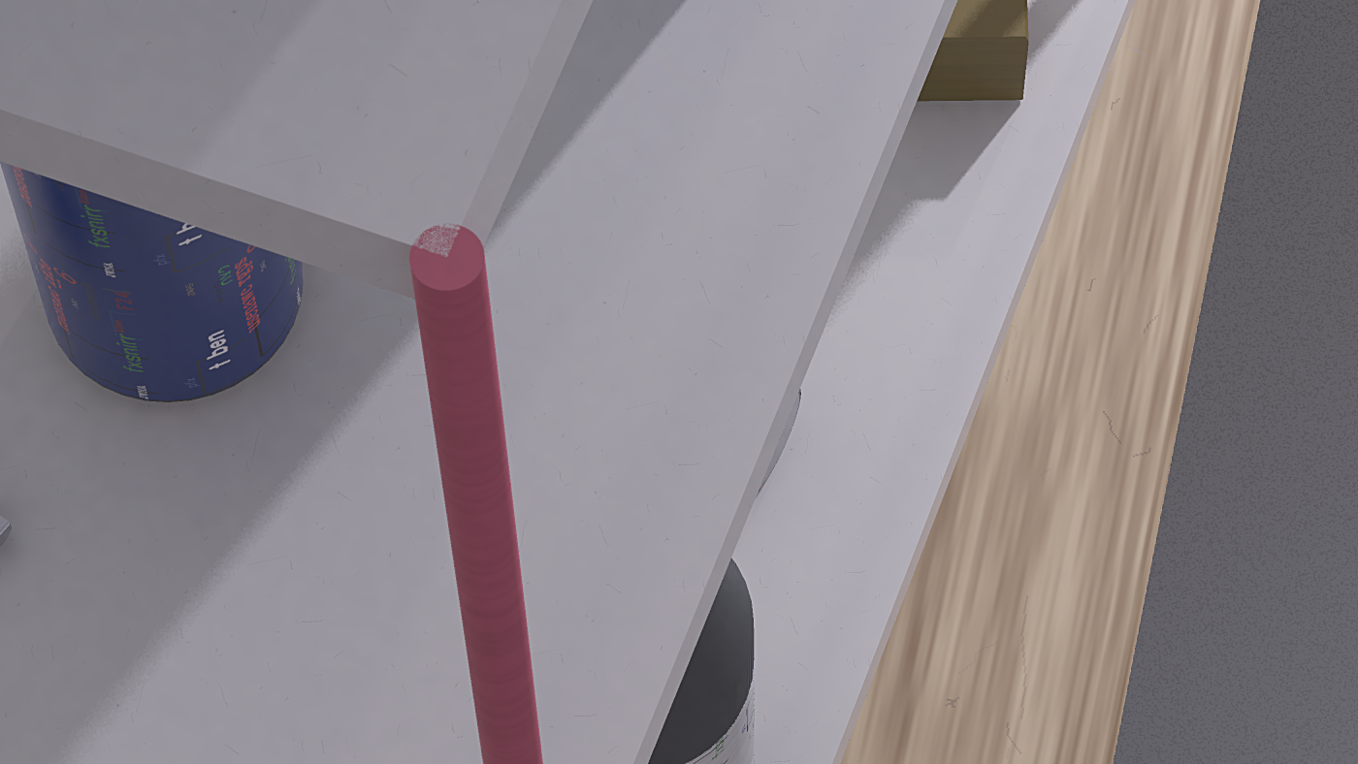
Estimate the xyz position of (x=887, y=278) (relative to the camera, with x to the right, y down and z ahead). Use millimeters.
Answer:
(58, -29, 1312)

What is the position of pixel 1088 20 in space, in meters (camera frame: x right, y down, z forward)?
(0.117, -0.103, 1.347)

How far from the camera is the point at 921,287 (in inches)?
51.59

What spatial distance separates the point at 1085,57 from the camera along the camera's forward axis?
4.402 feet

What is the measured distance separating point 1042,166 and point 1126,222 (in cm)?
3.1

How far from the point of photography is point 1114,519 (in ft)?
4.254

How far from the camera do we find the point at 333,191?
0.636 m

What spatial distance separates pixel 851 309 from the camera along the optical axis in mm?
1308

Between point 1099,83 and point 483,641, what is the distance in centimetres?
63.9

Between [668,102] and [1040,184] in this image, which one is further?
[1040,184]

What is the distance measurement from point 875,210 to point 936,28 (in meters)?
0.321

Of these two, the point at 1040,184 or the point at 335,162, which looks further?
the point at 1040,184

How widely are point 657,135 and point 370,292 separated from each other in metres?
0.069

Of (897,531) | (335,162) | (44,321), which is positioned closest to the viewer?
(335,162)

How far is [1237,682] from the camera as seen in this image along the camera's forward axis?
2235mm

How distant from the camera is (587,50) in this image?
0.995 meters

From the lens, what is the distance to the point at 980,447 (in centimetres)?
130.7

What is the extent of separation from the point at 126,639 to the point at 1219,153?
0.500m

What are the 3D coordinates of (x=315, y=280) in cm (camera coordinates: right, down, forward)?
(-7.5, -2.1, 97.2)

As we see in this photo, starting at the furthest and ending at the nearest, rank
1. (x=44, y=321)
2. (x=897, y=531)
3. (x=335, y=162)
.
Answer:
(x=897, y=531), (x=44, y=321), (x=335, y=162)

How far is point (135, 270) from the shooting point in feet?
2.964

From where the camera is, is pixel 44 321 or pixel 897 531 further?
pixel 897 531

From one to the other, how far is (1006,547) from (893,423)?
0.151 ft
